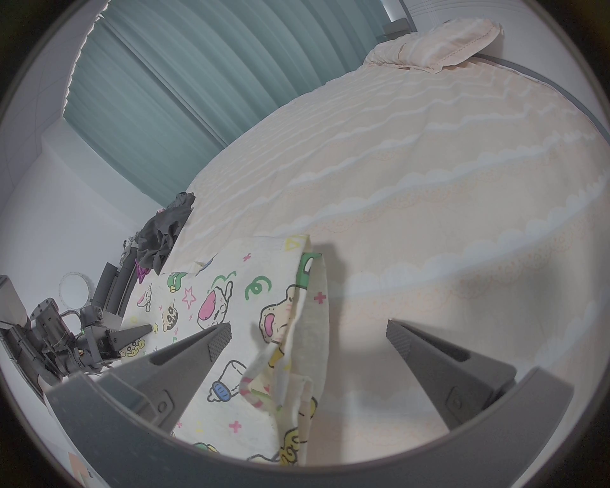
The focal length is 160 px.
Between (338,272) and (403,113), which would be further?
(403,113)

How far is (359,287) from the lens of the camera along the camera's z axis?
10.7cm

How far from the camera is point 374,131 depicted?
194mm

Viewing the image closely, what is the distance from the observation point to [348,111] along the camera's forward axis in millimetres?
282

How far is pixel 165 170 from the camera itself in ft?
4.983

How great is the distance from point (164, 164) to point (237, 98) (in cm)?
121.4

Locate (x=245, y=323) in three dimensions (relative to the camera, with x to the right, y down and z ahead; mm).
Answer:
(-37, 49, 93)

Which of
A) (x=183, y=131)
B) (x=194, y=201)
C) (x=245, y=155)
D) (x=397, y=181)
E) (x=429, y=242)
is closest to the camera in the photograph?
(x=429, y=242)

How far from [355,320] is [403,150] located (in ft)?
0.581

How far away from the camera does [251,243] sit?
12.6 cm

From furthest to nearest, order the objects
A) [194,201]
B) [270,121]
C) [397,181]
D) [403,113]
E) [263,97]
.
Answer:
[263,97], [270,121], [194,201], [403,113], [397,181]

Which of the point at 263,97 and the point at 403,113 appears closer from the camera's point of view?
the point at 403,113

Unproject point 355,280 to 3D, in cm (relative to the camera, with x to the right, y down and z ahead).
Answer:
(3.6, 2.5, 11.1)

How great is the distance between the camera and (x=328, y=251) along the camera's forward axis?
13.7cm

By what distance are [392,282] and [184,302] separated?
19.4 centimetres

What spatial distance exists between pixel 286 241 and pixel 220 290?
6.5cm

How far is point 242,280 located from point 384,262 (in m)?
0.099

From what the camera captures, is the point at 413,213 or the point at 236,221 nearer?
the point at 413,213

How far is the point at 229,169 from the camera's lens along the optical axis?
0.532 meters

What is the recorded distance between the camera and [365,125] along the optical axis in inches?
8.40

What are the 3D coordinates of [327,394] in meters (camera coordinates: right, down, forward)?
(0.014, 0.091, 0.079)

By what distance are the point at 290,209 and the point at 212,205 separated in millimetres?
309

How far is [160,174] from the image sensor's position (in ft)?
5.120
